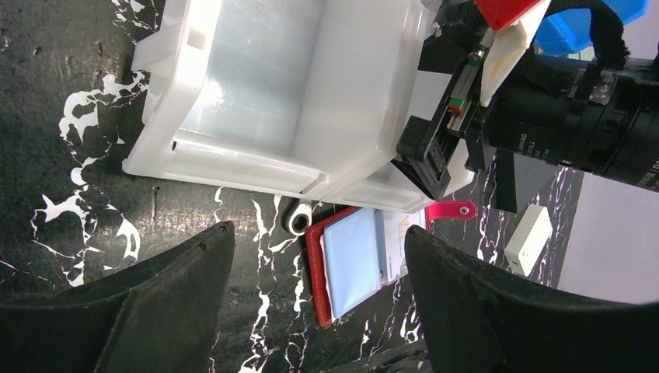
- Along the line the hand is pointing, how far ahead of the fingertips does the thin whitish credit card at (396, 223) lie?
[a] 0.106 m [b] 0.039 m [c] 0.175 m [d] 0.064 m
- a
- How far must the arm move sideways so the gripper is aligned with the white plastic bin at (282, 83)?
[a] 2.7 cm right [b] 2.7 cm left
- b
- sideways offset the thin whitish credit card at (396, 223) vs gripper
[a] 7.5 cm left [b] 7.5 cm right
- b
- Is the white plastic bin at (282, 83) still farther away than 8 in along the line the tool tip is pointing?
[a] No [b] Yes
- a
